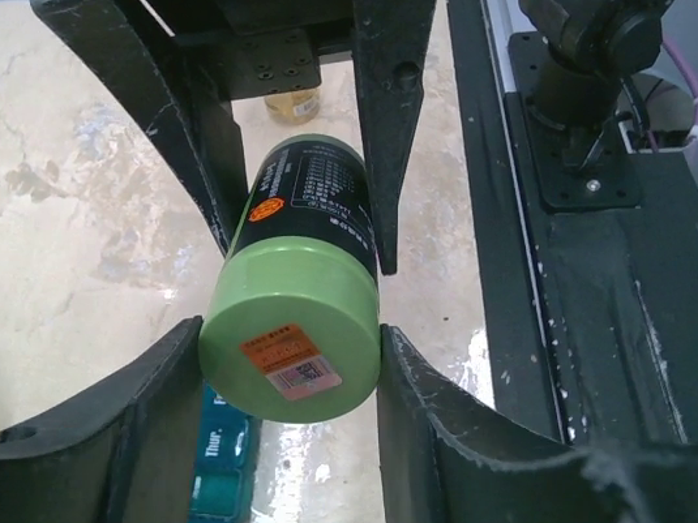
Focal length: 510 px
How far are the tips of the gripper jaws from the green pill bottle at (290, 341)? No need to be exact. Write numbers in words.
Two centimetres
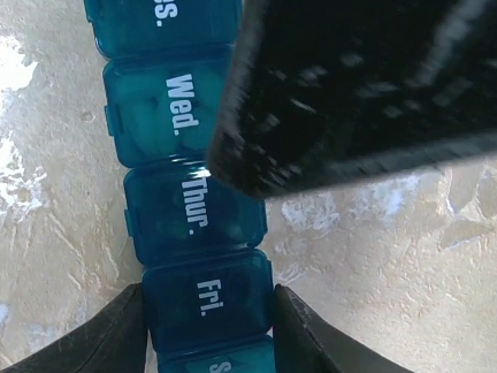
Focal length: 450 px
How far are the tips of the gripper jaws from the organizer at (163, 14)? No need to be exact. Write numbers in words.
Eight centimetres
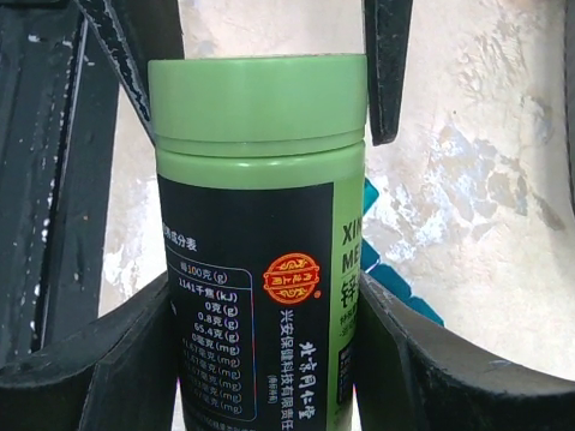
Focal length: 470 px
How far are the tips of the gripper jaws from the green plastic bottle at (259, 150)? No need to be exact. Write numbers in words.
Seven centimetres
